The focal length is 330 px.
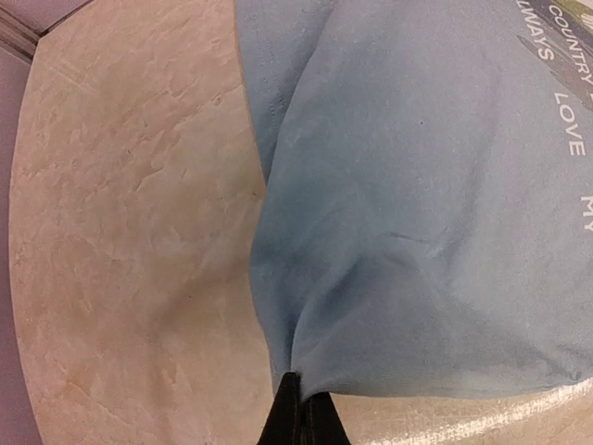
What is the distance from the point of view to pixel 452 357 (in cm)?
14.6

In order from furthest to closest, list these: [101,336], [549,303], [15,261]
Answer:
[15,261]
[101,336]
[549,303]

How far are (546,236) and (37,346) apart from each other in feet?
1.276

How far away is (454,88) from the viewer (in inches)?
6.55

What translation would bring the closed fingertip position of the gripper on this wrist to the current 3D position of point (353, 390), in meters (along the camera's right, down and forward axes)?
(0.028, 0.037, 0.061)

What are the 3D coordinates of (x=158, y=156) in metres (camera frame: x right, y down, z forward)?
(-0.093, -0.045, 0.205)

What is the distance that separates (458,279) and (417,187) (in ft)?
0.171

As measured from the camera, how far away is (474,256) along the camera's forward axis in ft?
0.498

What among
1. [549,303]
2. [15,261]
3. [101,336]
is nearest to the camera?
[549,303]

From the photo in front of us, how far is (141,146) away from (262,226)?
11.1 centimetres

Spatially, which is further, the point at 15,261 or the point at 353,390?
the point at 15,261

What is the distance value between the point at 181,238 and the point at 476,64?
0.213 meters

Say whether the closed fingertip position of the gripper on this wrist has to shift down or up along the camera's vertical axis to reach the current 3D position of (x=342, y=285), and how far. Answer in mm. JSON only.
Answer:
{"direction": "up", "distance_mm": 19}

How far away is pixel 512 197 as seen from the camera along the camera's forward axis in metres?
0.152

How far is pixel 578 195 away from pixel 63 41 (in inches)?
19.18

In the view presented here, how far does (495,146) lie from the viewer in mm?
158

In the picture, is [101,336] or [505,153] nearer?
[505,153]

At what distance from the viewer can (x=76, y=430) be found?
0.636 ft

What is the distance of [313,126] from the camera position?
17.9cm

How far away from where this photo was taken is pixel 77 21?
0.265m

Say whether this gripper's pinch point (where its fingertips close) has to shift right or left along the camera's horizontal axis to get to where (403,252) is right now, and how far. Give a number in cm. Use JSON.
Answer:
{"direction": "right", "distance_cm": 5.2}

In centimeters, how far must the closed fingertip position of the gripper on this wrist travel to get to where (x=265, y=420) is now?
9.7

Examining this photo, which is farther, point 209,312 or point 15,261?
point 15,261

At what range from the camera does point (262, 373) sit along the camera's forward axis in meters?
0.170

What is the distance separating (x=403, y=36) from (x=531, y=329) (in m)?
0.188

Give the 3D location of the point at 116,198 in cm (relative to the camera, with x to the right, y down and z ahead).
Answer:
(-12.9, -1.7, 20.9)

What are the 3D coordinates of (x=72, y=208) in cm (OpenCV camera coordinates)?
(-17.9, -1.2, 21.9)
